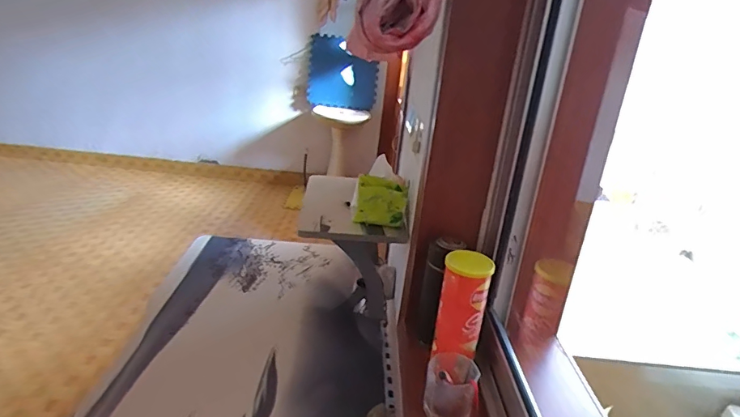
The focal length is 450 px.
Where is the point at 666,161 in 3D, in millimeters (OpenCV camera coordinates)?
(832, -132, 1255)

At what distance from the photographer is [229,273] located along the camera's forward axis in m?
1.220

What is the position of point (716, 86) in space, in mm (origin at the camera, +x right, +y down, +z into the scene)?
(865, -306, 1114)

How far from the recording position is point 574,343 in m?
1.489

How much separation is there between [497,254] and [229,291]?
706 millimetres

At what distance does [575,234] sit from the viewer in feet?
2.676

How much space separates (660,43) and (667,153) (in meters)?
0.311

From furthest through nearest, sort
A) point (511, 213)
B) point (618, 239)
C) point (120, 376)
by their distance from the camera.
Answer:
point (618, 239), point (120, 376), point (511, 213)

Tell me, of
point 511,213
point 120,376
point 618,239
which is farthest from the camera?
point 618,239

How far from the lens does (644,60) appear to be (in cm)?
112.6

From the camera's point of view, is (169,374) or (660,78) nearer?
(169,374)

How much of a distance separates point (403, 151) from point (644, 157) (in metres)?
0.687

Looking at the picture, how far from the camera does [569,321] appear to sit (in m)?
1.500

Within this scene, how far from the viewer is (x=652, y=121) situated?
3.965ft

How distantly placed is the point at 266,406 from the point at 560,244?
1.975 feet

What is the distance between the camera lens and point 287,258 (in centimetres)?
135.0

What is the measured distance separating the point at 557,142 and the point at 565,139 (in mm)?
14

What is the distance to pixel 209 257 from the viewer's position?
1272 millimetres

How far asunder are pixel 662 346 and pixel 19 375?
2.360 m

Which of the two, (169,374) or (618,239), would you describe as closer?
(169,374)

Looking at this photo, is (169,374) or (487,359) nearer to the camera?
(487,359)

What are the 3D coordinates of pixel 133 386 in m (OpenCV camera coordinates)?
(-0.418, 0.314, 0.815)

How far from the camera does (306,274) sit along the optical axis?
51.08 inches
